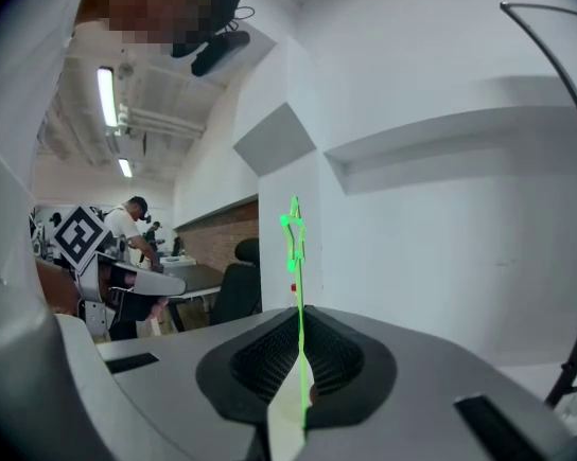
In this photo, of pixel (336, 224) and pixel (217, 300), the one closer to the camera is pixel (336, 224).
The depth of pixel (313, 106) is 53.0 cm.
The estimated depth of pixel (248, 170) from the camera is 100.0 cm.
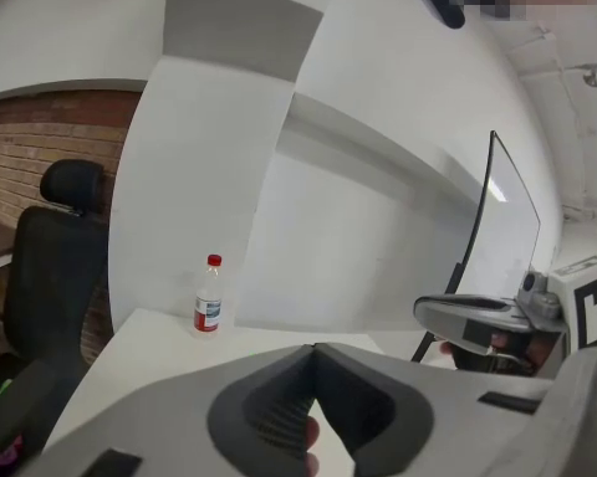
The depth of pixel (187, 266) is 44.9 cm.
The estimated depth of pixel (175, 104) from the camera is 37.3 cm.
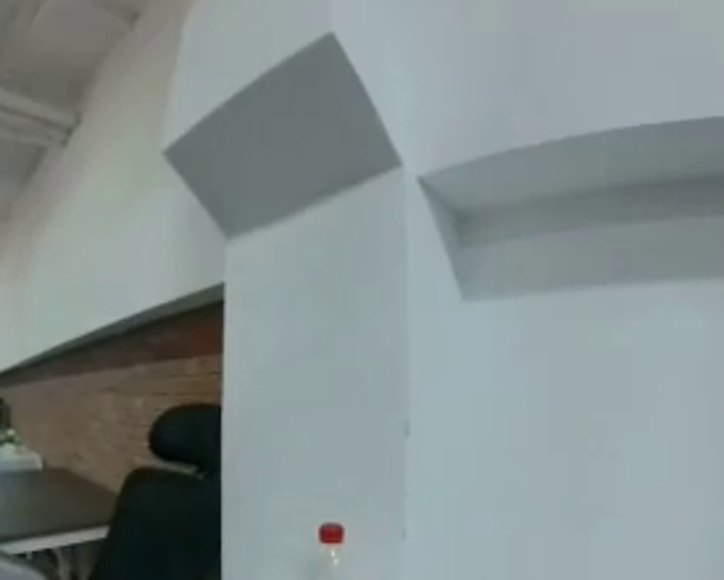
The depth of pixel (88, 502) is 111.4 cm.
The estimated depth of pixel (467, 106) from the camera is 56.1 cm.
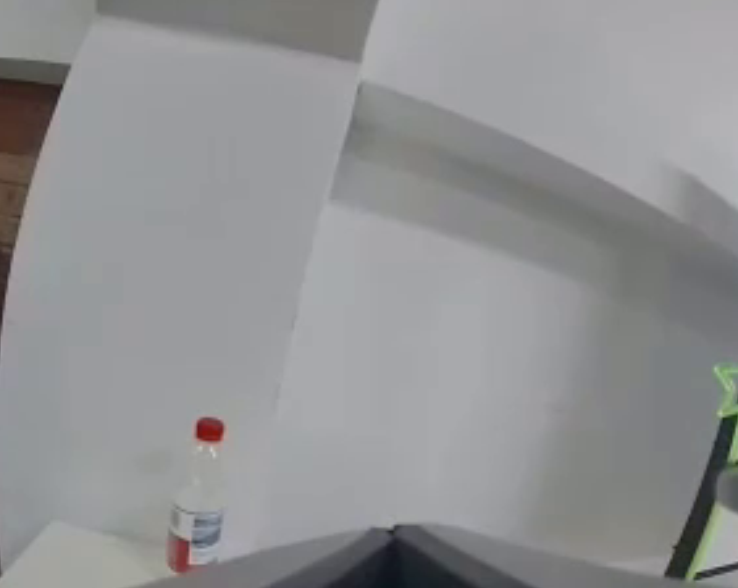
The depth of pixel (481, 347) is 71.7 cm.
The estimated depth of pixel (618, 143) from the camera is 61.3 cm.
